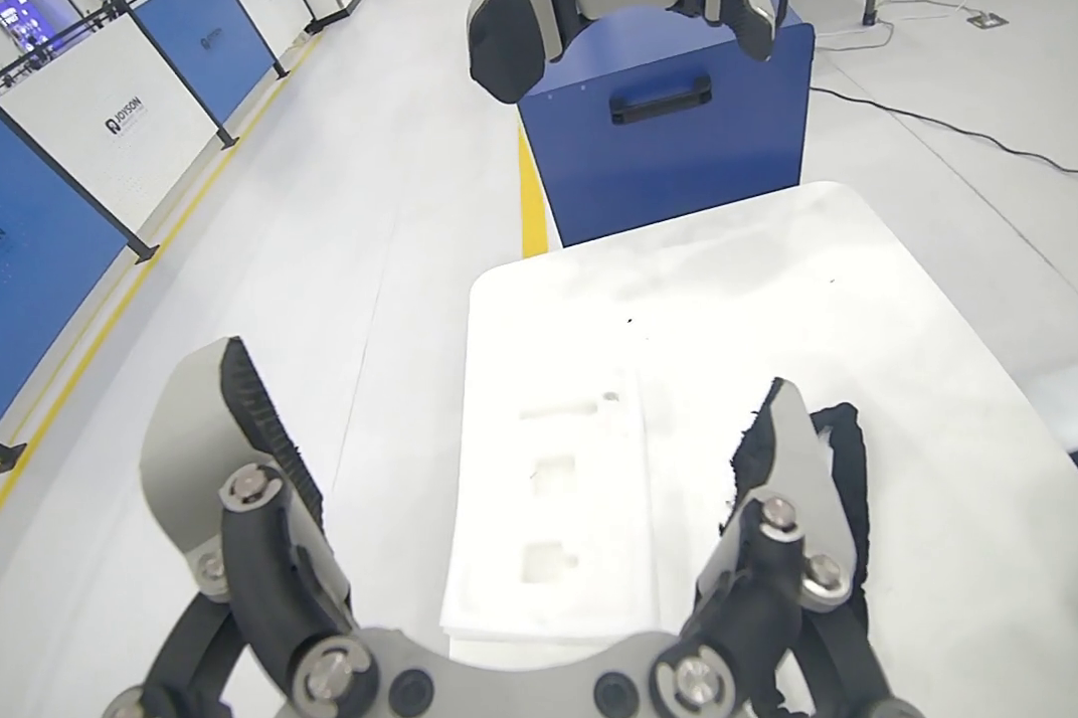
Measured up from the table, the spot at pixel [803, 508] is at 400 mm.
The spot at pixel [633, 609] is 40 mm above the table.
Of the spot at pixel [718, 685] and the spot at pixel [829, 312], the spot at pixel [829, 312] is lower.
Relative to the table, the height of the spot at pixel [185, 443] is 441 mm.
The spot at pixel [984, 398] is 0 mm above the table.
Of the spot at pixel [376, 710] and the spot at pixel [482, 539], the spot at pixel [482, 539] is lower.
